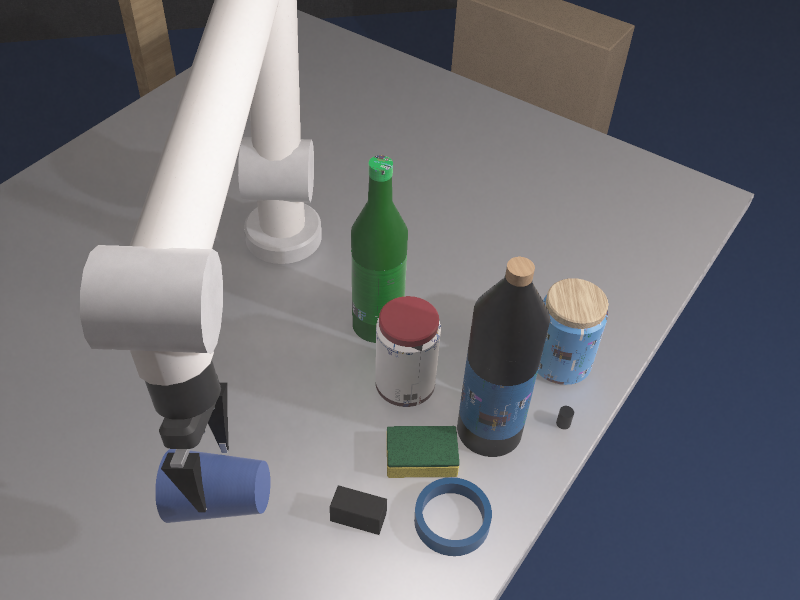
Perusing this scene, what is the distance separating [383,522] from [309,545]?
0.094 metres

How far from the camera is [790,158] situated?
9.580 ft

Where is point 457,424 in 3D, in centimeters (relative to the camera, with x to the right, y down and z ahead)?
(7.7, 16.7, 114.2)

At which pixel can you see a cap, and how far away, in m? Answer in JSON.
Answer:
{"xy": [565, 417], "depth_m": 1.131}

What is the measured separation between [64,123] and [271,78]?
2.031 meters

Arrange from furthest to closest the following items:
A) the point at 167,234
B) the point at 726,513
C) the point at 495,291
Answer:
the point at 726,513, the point at 495,291, the point at 167,234

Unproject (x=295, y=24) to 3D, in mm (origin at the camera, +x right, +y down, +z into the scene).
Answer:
(-142, -374, 1157)

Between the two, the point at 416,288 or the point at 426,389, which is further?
the point at 416,288

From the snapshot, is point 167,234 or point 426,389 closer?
point 167,234

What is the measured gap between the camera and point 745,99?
3.153 meters

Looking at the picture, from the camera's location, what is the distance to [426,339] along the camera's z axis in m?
1.071

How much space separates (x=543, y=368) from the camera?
1190 mm

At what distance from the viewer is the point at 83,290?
71.0 centimetres

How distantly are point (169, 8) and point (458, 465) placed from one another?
275.9 cm

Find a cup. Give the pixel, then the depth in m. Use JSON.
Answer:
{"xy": [220, 487], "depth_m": 0.867}

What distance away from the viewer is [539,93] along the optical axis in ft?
8.503

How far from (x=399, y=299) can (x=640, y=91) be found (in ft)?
7.792

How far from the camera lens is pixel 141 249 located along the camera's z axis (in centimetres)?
74.2

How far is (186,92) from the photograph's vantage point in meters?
0.882
